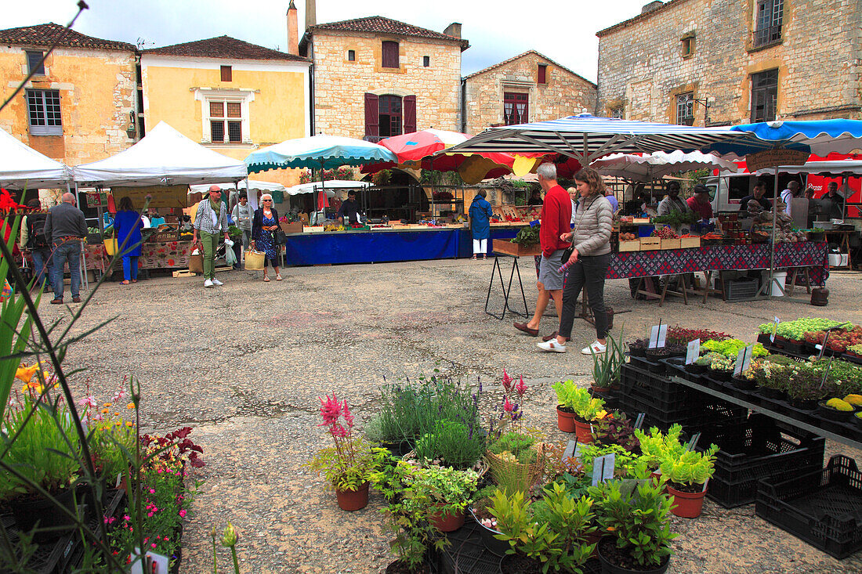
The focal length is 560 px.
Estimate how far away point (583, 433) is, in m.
3.480
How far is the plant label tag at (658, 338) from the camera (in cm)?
363.9
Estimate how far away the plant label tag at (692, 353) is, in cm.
331.4
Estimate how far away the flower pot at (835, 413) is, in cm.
265.4
